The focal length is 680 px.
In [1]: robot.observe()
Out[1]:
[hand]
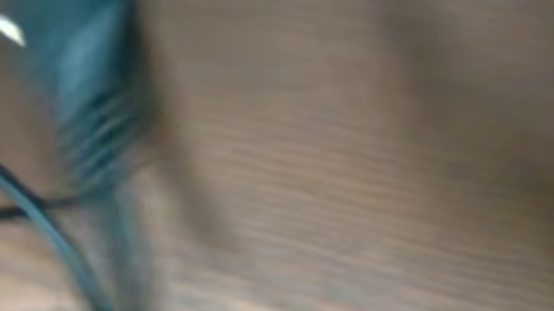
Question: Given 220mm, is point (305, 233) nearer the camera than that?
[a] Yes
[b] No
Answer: b

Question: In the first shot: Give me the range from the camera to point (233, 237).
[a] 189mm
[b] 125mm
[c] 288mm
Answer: c

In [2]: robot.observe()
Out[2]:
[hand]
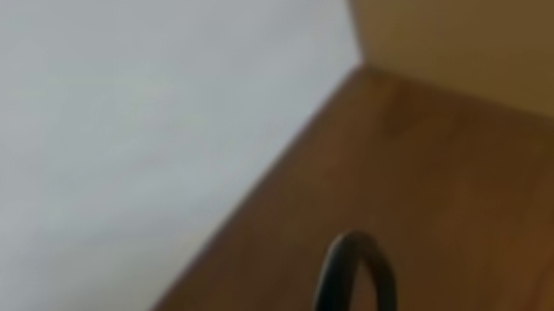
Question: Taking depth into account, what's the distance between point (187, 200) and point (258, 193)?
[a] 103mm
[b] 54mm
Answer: a

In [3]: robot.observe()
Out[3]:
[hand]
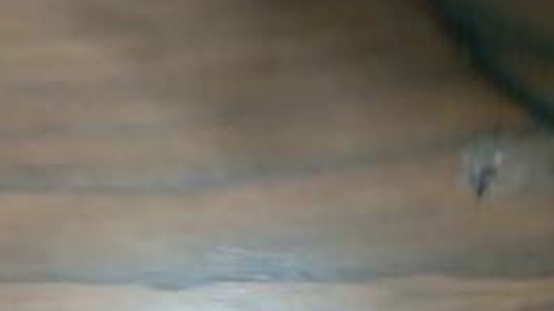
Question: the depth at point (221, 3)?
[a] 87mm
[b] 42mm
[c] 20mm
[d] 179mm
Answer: d

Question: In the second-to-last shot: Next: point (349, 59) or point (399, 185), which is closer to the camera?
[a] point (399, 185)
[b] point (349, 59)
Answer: a

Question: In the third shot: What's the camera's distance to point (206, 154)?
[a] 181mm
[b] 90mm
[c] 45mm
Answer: a

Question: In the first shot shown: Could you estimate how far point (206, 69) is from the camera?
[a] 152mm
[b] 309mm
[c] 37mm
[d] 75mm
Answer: b

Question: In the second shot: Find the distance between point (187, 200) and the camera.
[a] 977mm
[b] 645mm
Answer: b

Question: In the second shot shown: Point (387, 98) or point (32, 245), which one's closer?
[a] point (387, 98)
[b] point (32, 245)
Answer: b

